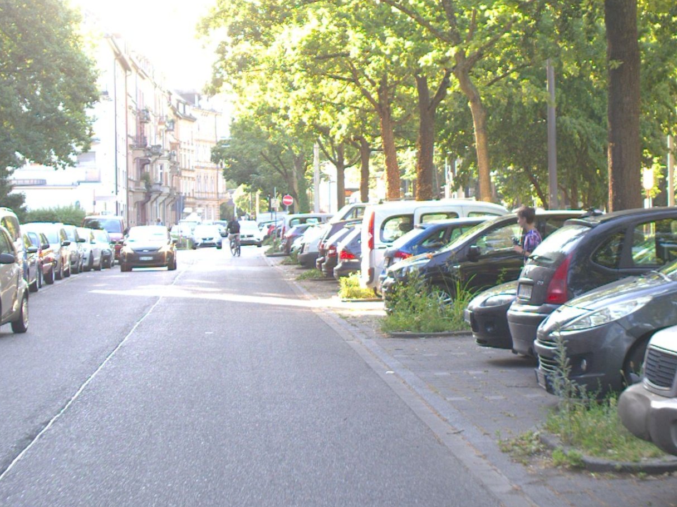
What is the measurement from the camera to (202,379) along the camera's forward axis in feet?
60.0

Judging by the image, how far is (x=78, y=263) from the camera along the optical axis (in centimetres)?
5173

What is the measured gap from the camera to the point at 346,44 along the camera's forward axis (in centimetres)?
5082

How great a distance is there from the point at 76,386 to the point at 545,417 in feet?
16.7

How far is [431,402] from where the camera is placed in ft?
52.2

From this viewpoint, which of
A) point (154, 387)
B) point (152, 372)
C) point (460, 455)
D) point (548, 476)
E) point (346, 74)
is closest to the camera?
point (548, 476)

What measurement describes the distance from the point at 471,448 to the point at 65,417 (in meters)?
3.63

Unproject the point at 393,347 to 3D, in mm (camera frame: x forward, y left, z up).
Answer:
(22313, -646, -1086)

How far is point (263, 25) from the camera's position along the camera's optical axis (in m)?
58.4

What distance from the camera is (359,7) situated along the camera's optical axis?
47920mm

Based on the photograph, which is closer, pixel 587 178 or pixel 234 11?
pixel 234 11

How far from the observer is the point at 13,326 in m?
24.8

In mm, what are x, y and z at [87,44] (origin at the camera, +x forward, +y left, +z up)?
(79383, 10482, 8701)

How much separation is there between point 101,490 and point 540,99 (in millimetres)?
49160

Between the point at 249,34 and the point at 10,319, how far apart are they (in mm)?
34236

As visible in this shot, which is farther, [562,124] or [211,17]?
[562,124]

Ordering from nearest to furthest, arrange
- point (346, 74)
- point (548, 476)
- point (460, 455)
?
point (548, 476) < point (460, 455) < point (346, 74)

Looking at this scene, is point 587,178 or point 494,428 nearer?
point 494,428

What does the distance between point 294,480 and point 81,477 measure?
4.18 ft

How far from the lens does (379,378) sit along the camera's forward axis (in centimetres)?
1825

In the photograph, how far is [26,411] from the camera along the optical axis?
600 inches

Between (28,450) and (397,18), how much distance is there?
30.3m

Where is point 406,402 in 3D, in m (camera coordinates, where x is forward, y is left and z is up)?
(16.00, -0.56, -1.24)
